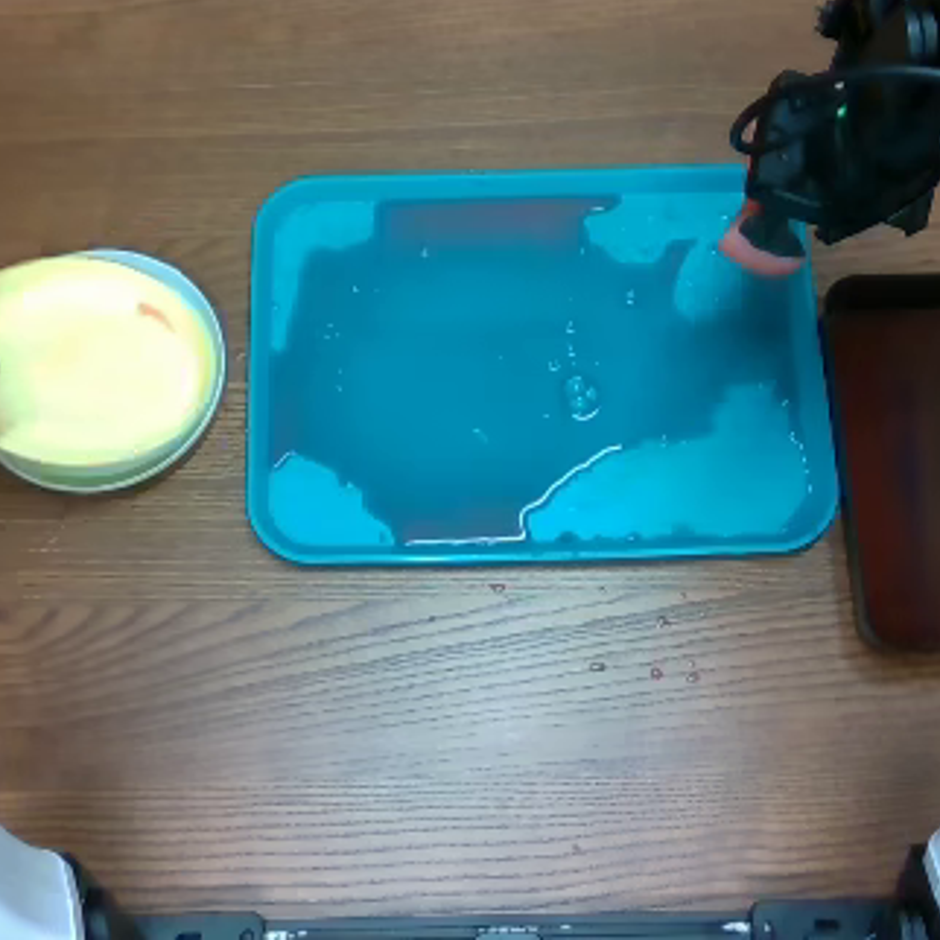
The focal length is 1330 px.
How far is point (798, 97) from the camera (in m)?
0.728
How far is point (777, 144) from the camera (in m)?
0.722
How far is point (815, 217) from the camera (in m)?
0.741
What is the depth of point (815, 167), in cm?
71.6
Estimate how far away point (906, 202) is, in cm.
73.1
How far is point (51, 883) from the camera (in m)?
0.670
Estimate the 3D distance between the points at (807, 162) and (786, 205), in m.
0.026
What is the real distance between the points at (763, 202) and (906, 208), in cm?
7.7
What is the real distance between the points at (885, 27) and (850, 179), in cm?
12.8
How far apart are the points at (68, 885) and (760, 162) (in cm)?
52.8
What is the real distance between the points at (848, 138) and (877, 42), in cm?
9.1
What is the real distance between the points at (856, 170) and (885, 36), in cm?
11.5
